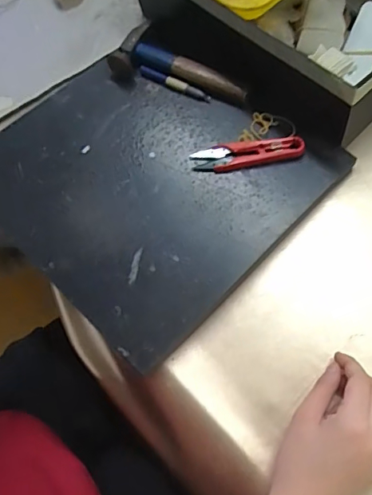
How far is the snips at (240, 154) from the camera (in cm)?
50.7
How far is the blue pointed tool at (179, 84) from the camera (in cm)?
54.7
